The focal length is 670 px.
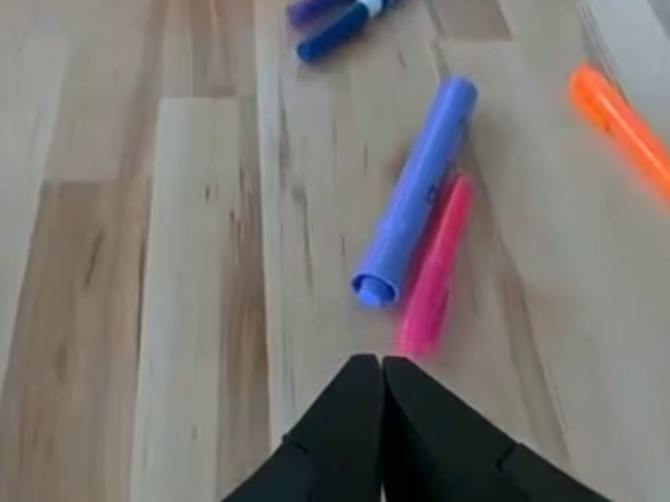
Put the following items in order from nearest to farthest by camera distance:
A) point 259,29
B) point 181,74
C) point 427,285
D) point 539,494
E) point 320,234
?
point 539,494
point 427,285
point 320,234
point 181,74
point 259,29

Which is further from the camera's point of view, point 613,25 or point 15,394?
point 613,25

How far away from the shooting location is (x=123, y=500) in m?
0.20

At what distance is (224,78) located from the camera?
12.35 inches

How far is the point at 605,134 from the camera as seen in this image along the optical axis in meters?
0.31

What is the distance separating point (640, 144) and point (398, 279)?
0.14 metres

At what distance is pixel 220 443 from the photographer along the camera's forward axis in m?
0.21

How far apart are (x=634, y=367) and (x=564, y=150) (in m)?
0.11

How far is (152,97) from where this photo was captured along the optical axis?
11.90 inches

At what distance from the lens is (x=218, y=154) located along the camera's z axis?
0.28 metres

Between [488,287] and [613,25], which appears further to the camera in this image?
[613,25]

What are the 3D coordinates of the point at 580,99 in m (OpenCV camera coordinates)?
(0.118, -0.072, 0.322)

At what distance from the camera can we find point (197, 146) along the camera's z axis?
287 millimetres

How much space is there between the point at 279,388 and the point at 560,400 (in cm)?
9.8

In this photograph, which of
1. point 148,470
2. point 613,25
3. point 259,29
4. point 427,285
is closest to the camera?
point 148,470

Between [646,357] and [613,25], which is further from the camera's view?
[613,25]

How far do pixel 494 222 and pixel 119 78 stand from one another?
0.595ft

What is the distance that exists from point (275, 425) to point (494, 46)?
23.0cm

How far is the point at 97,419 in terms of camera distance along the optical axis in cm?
21.3

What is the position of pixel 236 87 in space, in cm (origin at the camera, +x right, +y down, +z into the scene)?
(-4.6, -7.6, 31.1)

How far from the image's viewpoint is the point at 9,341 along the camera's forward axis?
0.743 ft

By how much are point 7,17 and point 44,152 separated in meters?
0.10

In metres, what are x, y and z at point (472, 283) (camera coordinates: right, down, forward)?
(0.053, 0.013, 0.257)
